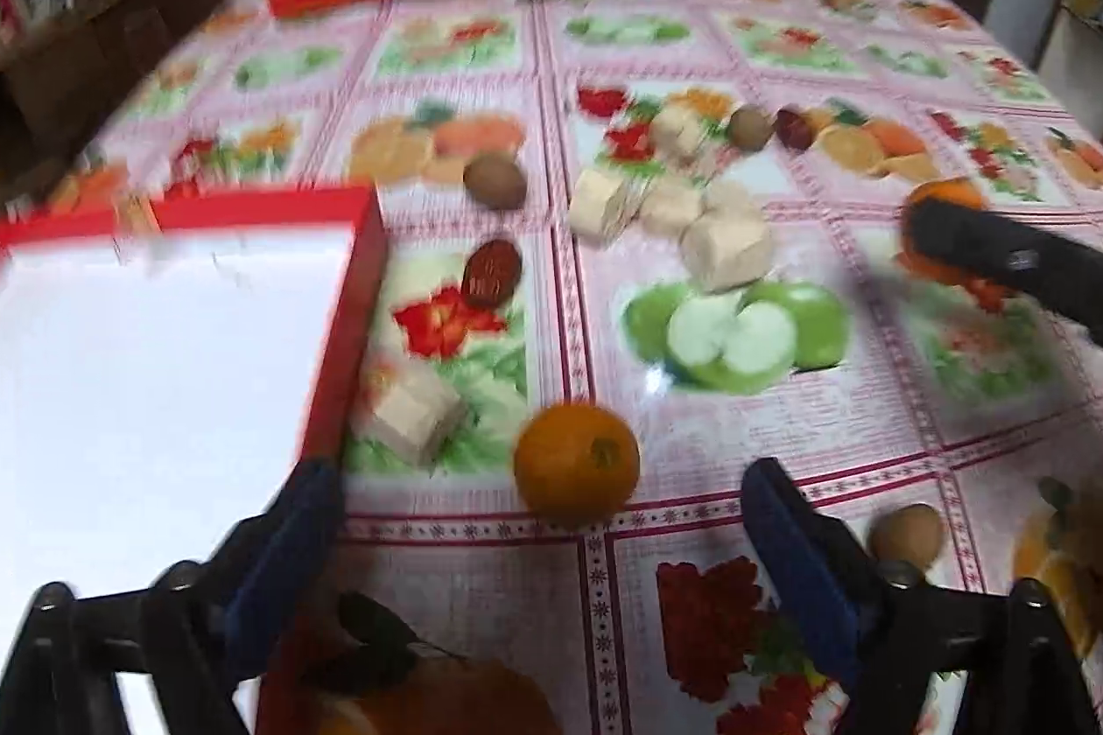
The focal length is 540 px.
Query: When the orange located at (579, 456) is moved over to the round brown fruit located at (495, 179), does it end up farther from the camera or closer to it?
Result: farther
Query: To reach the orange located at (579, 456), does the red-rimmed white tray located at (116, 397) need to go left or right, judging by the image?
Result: right
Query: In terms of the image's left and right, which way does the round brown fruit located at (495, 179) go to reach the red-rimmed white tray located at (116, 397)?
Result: left
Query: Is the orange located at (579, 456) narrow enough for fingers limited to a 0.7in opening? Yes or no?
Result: No.
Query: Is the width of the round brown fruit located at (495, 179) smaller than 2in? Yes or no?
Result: Yes.
